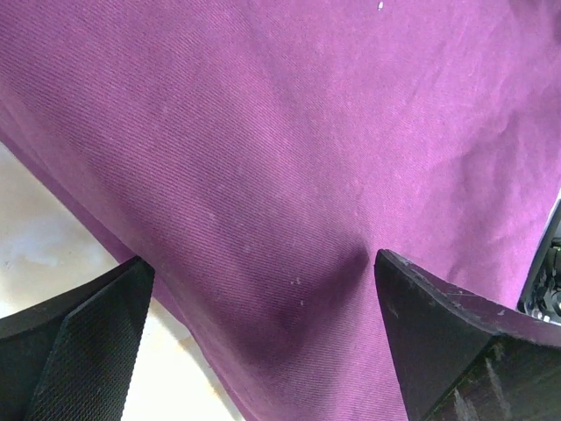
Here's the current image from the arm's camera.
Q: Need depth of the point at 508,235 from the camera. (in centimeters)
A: 26.9
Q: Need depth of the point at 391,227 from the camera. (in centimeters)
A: 19.0
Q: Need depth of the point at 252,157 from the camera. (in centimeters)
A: 12.0
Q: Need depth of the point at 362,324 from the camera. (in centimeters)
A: 15.4
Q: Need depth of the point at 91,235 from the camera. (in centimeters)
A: 14.7
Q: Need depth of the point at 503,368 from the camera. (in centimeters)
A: 7.0
